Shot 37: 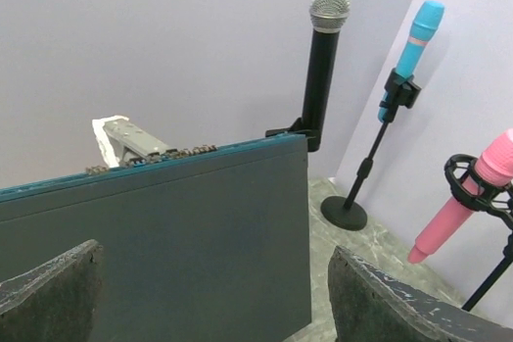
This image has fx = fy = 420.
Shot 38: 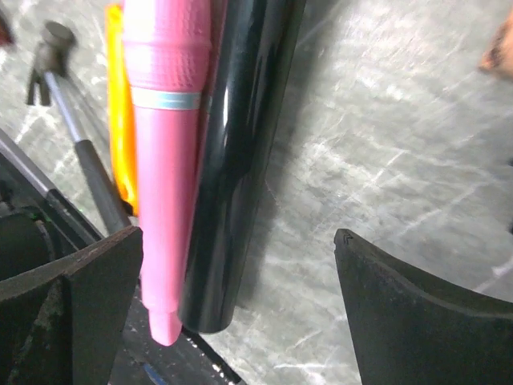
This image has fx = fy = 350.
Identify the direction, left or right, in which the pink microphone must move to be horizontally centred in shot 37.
left
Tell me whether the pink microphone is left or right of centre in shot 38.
left
